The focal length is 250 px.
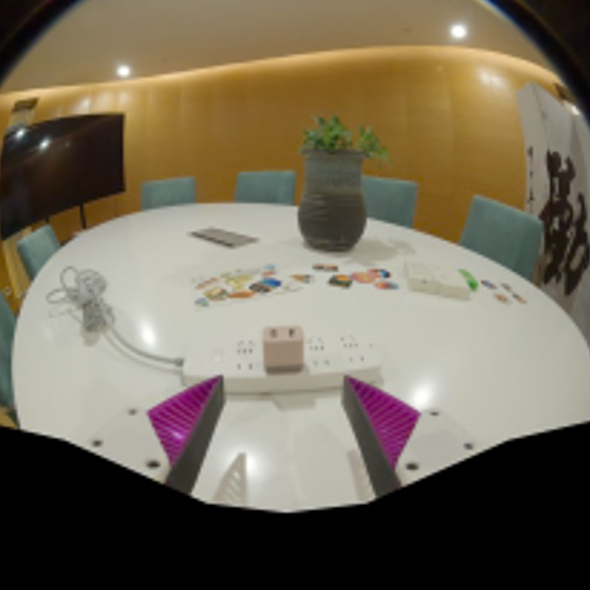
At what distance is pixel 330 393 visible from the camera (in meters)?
0.265

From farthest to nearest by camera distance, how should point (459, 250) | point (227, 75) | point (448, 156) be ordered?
point (227, 75) → point (448, 156) → point (459, 250)

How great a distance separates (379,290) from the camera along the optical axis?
0.489m

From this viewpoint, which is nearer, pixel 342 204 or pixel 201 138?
pixel 342 204

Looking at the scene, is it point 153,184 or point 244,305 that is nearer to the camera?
point 244,305

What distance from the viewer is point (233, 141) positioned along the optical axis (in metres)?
2.783

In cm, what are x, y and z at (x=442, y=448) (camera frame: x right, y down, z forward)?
(5.8, 6.1, 7.0)

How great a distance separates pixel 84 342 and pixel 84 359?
5.0 centimetres

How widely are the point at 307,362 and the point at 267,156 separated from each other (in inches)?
125.88

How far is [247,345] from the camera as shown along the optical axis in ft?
0.972

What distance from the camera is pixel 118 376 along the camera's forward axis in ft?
0.846

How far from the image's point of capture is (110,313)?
364 millimetres

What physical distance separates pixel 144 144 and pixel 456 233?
394.5cm

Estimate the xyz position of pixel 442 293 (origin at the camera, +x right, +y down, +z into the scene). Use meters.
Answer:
(0.315, 0.000, 0.469)

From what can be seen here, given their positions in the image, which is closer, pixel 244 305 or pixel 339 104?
pixel 244 305

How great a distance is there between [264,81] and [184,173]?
170.5cm

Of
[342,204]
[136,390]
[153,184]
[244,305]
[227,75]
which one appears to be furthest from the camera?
[227,75]

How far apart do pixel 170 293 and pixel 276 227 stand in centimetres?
59.0

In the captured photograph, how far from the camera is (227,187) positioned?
3.067 meters

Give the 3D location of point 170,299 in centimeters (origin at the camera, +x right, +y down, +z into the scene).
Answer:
(-24.2, 1.0, 44.7)

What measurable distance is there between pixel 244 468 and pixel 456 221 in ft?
8.873

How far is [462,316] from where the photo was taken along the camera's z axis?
40.0 cm

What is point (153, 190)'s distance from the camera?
166.6 cm
